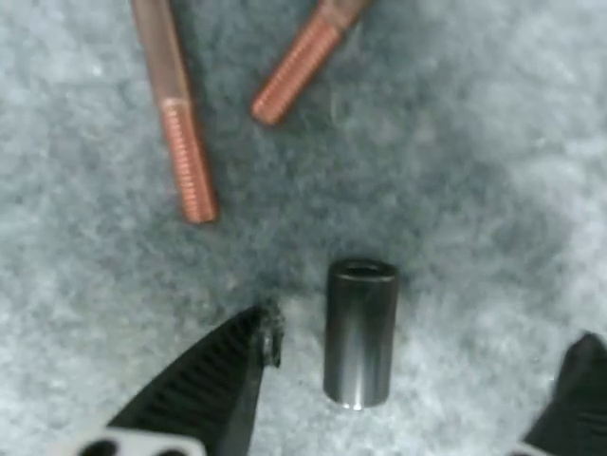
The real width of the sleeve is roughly 1.8 centimeters.
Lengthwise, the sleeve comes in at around 4.0 centimeters.
